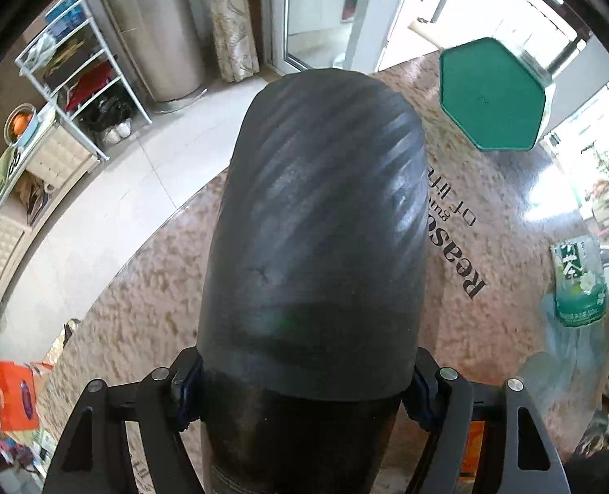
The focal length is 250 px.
Input: Point to a black ribbed cup.
Output: (317,240)
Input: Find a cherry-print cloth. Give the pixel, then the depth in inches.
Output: This image doesn't seem to have a cherry-print cloth in it.
Input: What depth does the camera see the spot at pixel (147,169) at?
Output: 37.0 inches, roughly.
